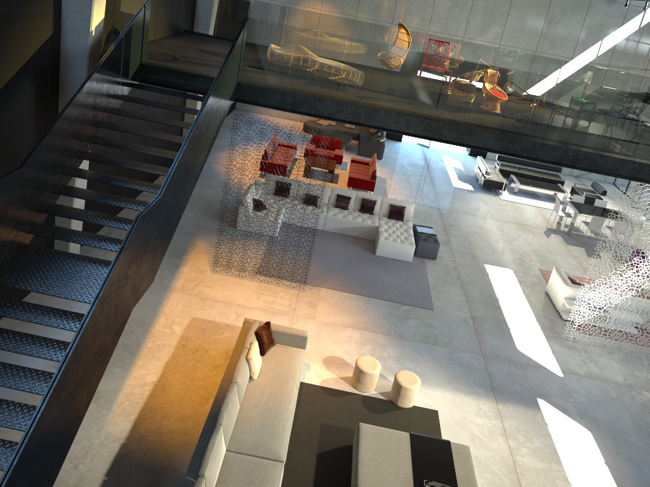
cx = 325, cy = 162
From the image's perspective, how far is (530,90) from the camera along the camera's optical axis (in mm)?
21336

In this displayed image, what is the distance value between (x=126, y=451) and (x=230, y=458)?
4.42 ft

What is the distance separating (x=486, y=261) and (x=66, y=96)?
1003 cm

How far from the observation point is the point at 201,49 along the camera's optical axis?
1243 centimetres

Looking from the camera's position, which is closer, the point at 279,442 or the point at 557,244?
the point at 279,442

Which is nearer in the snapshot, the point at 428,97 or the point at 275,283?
the point at 275,283

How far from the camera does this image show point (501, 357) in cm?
1004

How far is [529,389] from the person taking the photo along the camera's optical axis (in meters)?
9.31

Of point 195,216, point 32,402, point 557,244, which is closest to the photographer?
point 32,402

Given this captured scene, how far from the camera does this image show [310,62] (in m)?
18.0

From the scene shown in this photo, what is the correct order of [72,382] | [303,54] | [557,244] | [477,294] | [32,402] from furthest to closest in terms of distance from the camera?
[303,54]
[557,244]
[477,294]
[32,402]
[72,382]

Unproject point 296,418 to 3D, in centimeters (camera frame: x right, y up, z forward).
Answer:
(-40, -358, 778)

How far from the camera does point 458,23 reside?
21.3 m

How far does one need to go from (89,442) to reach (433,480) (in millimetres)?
4202

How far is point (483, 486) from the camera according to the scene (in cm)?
727

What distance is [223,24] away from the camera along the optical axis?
29687 millimetres

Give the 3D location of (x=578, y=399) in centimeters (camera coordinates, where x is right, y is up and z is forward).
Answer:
(424, -397, 932)

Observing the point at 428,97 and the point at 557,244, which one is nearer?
the point at 428,97

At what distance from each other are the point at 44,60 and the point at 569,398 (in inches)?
392

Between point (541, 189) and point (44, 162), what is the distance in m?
16.2

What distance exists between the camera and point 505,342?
1052 cm

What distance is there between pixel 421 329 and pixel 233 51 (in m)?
6.08

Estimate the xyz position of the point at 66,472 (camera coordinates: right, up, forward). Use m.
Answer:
(-2.97, -3.56, 6.39)
